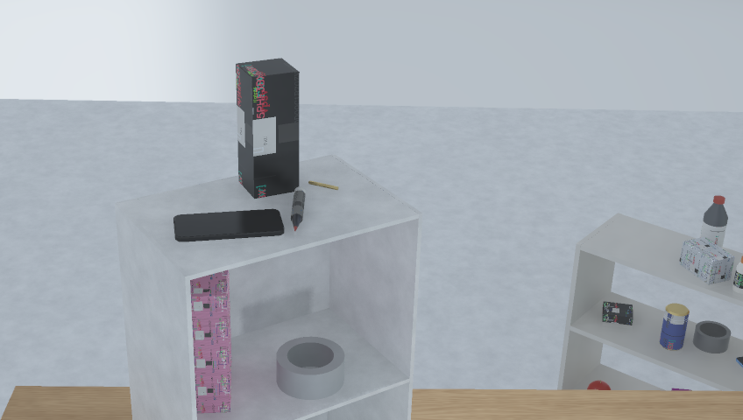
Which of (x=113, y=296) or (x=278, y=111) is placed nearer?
(x=278, y=111)

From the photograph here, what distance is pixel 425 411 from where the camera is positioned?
7.283ft

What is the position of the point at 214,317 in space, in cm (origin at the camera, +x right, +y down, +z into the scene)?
(-23.4, 16.0, 161.1)

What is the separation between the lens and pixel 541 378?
12.729 ft

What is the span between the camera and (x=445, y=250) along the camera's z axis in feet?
15.513

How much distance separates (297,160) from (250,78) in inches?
6.30

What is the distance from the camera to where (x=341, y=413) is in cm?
203.4

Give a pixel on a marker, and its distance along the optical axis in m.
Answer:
[298, 206], 1.623 m

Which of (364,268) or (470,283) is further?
(470,283)

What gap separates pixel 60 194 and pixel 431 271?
6.053 ft

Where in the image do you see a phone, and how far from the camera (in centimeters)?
(228, 225), 158.3 centimeters

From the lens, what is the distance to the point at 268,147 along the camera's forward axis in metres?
1.657

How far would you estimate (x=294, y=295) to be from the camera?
192.3cm

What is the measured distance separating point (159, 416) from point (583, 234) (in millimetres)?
3475

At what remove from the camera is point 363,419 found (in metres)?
1.963

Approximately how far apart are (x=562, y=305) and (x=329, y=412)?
7.925 feet

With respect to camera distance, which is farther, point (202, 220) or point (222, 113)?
point (222, 113)

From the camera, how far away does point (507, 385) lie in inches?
150.97

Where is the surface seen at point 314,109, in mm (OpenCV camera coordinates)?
(-330, -577, 6219)
